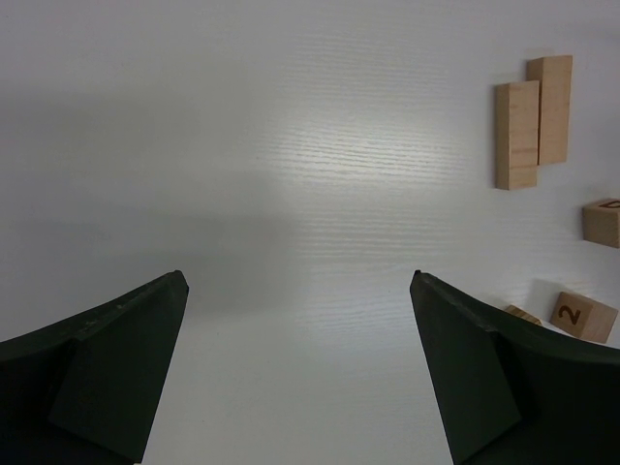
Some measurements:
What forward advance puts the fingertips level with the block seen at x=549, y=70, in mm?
About 173 millimetres, forward only.

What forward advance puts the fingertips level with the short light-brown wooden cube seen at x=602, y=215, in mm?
About 118 millimetres, forward only.

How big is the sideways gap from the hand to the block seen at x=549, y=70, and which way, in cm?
17.4 centimetres right, roughly.

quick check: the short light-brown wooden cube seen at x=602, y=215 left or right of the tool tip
My answer: right.

